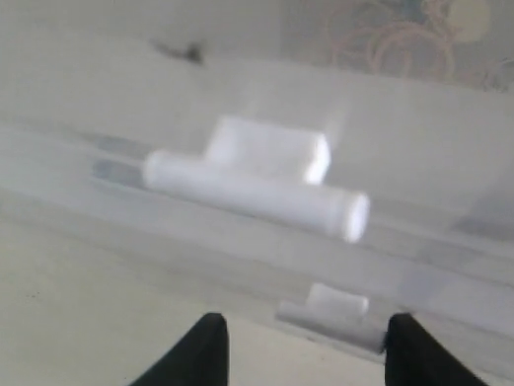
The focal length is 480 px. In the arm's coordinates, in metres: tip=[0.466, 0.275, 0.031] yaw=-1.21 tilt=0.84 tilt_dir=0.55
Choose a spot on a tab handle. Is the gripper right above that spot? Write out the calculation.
Tab handle: at (257, 193)
Spot straight below the gripper: (311, 345)
Error right in the picture ≈ 0.008 m, after correcting for the viewing angle (in raw pixels, the point is left of the landing spot)
Error up in the picture ≈ 0.003 m
Picture right, in the arm's axes = (cos(yaw), sin(yaw)) = (cos(-1.21), sin(-1.21)) = (0.353, -0.936)
Picture up, in the arm's axes = (-sin(yaw), cos(yaw)) = (0.936, 0.353)
Move = error right · picture right + error up · picture up = 0.008 · (0.353, -0.936) + 0.003 · (0.936, 0.353) = (0.006, -0.006) m
Target = tip + move = (0.466, 0.275) + (0.006, -0.006) = (0.472, 0.269) m
Length of the move = √(0.006² + (-0.006)²) = 0.008 m
Lined up (within 0.02 m)? 0.008 < 0.02, so yes
